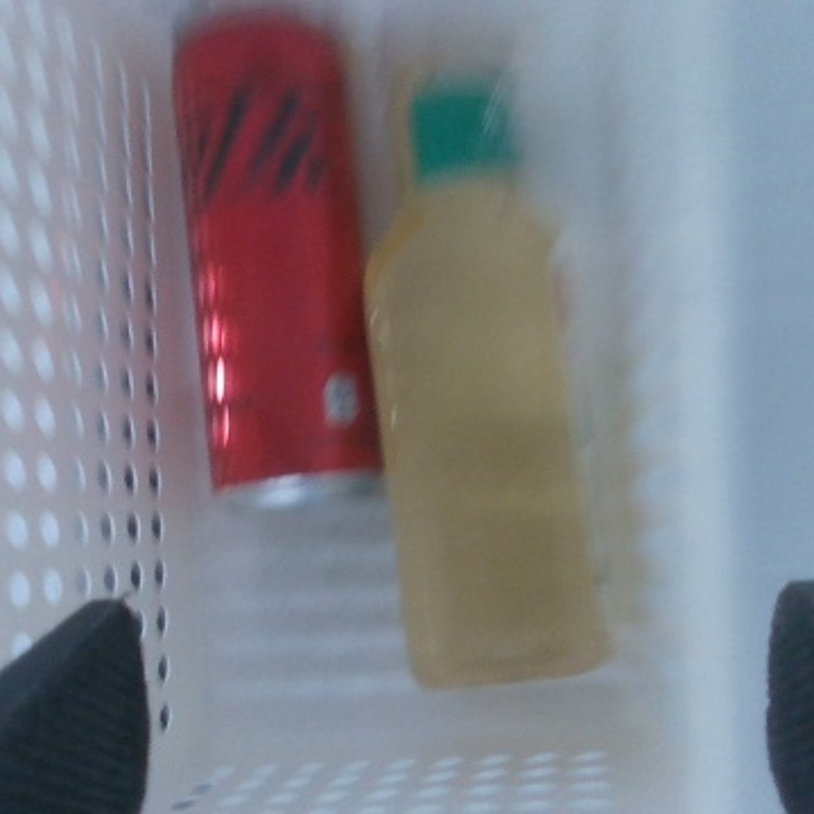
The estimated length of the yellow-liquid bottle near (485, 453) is 166 mm.
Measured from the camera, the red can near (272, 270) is 287 mm away.
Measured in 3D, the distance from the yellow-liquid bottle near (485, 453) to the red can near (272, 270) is 79 mm.
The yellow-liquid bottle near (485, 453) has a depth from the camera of 273 mm.
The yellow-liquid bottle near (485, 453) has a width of 53 mm.
